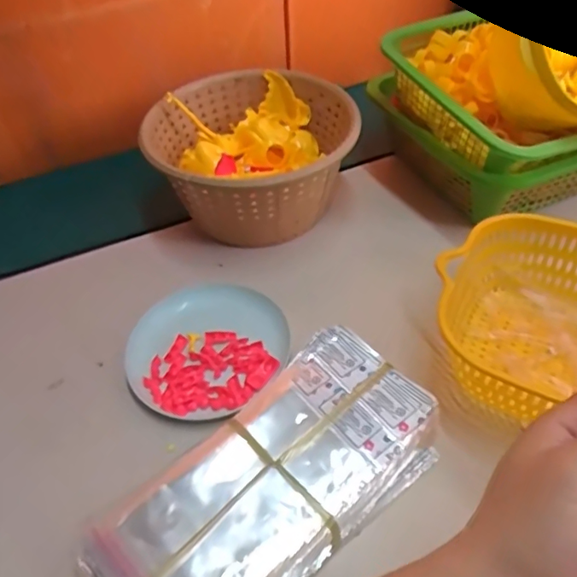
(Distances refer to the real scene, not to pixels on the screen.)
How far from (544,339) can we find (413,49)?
0.333 meters

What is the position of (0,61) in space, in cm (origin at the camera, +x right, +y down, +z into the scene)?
(-32.9, -25.9, 60.3)

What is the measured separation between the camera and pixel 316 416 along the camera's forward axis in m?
0.403

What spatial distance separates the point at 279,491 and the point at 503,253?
30.4 cm

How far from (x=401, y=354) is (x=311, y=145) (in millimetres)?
277

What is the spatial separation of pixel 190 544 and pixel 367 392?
16.7cm

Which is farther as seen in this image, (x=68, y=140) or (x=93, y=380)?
(x=68, y=140)

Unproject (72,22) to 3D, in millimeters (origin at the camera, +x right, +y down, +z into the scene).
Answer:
(-257, -316, 628)

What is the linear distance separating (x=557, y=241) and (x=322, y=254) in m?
0.229

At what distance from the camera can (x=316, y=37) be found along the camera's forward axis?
0.756 m

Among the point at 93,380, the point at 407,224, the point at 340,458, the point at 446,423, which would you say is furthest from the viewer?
the point at 407,224

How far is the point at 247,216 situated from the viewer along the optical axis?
54.3 centimetres

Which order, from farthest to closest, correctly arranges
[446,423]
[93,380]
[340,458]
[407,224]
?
1. [407,224]
2. [93,380]
3. [446,423]
4. [340,458]

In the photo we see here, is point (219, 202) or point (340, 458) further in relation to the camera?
point (219, 202)

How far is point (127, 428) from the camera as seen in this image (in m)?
0.444

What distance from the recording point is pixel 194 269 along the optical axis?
56.5 centimetres

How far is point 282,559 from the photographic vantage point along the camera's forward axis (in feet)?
1.123

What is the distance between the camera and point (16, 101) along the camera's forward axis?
0.641 metres

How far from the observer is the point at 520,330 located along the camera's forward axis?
1.594ft

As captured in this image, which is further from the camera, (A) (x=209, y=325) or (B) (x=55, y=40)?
(B) (x=55, y=40)

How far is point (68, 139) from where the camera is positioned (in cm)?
74.1

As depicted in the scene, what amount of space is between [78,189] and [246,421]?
489 millimetres

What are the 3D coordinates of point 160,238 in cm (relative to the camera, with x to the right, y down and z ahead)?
(-14.9, -5.8, 61.3)
